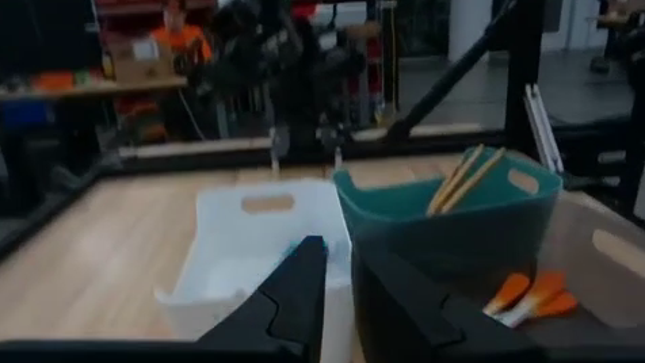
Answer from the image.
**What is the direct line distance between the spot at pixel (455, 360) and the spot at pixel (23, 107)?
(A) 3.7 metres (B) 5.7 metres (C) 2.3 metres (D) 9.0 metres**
(A) 3.7 metres

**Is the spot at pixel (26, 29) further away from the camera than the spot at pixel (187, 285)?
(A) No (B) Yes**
(B) Yes

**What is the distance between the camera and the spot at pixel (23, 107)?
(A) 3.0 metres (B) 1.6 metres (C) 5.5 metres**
(A) 3.0 metres

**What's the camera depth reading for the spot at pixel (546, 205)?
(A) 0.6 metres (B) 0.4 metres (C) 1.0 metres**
(B) 0.4 metres

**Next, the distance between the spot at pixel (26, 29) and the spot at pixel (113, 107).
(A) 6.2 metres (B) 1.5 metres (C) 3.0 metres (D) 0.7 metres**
(B) 1.5 metres

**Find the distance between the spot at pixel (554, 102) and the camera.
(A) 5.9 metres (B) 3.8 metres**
(B) 3.8 metres

